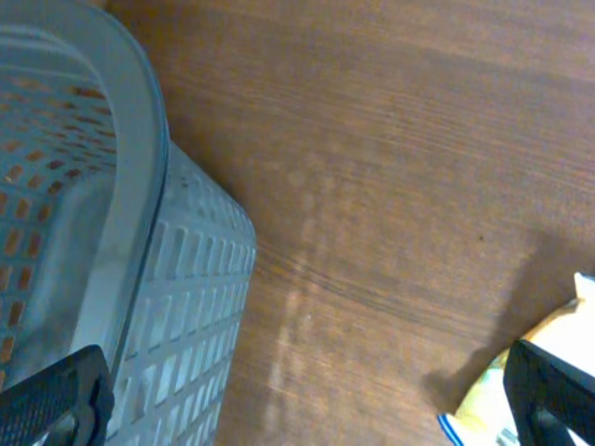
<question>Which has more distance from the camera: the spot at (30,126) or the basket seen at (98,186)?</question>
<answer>basket seen at (98,186)</answer>
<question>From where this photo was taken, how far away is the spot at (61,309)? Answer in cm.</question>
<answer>43.7</answer>
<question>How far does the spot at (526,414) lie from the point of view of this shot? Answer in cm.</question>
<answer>8.2</answer>
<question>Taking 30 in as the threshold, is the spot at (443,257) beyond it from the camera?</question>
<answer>no</answer>
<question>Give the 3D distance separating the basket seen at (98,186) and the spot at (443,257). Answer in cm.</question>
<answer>36.9</answer>
